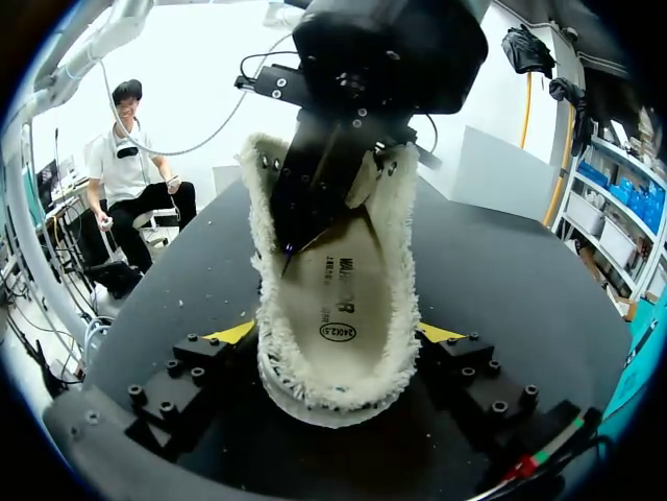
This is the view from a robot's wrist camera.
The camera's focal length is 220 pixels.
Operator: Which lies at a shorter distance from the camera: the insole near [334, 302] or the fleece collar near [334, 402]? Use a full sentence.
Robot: Of the fleece collar near [334, 402] and the insole near [334, 302], the one nearer the lens is the fleece collar.
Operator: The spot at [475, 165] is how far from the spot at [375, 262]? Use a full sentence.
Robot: A straight line from the spot at [375, 262] to the spot at [475, 165] would be 31.5 cm long.
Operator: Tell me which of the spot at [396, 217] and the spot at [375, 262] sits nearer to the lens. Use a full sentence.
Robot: Of the spot at [396, 217] and the spot at [375, 262], the camera is closer to the spot at [396, 217].
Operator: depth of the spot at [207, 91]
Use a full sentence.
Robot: The camera is separated from the spot at [207, 91] by 111.5 cm.
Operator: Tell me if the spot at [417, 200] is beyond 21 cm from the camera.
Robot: yes
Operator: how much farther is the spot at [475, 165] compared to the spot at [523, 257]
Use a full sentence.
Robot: From the viewpoint, the spot at [475, 165] is farther than the spot at [523, 257] by approximately 9.3 cm.
